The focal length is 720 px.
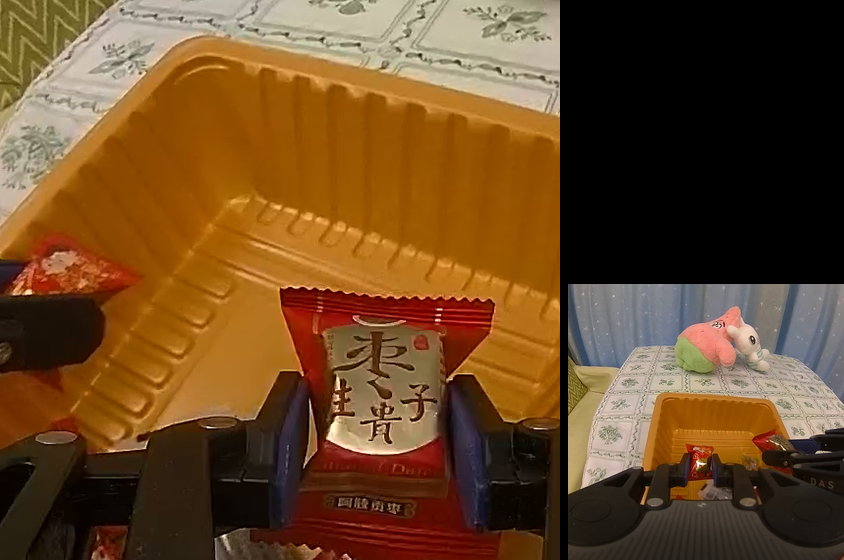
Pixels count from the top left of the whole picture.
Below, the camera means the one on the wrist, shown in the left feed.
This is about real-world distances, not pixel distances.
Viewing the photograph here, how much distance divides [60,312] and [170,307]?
12.0cm

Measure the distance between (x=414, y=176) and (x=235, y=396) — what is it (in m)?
0.107

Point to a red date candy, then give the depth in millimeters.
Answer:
[384,401], 131 millimeters

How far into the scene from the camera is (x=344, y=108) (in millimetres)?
273

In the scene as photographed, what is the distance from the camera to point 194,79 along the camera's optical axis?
11.88 inches

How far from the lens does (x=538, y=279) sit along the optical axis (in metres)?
0.264

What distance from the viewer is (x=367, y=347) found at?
14.1 cm

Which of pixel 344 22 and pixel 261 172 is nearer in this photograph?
pixel 261 172

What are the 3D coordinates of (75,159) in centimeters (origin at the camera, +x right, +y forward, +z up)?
(-8.0, 27.6, 4.5)

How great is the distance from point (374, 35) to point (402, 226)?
5.82 inches

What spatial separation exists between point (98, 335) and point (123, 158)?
10.5cm

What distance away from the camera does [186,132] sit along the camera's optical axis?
1.011 ft

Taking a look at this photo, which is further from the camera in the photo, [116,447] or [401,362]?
[116,447]

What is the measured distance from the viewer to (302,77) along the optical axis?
27.6 centimetres

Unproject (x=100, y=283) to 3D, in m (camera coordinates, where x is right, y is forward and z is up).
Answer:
(-0.051, 0.203, -0.001)

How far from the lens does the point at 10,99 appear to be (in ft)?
3.458

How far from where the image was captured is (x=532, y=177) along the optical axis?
241mm

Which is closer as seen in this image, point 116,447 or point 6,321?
point 6,321
